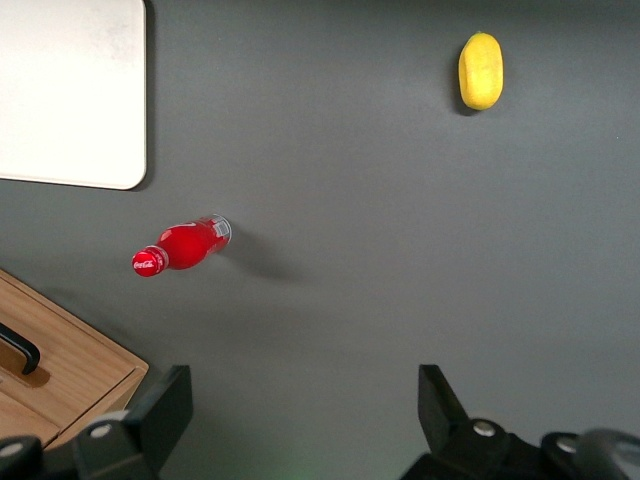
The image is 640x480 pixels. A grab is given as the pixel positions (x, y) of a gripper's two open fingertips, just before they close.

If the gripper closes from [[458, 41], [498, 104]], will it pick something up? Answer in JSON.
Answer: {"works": true}

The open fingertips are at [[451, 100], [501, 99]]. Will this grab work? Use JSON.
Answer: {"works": true}

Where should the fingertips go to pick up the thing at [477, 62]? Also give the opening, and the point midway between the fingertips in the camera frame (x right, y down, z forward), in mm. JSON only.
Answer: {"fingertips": [[449, 76], [504, 71]], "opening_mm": 66, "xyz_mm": [185, -203, 467]}

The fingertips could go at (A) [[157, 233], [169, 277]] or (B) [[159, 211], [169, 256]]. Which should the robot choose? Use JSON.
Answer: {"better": "A", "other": "finger_hits_object"}

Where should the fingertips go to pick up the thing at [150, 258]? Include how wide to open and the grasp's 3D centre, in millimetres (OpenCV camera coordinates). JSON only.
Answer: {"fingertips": [[147, 235], [171, 277]], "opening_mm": 50, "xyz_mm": [-171, 17, 397]}

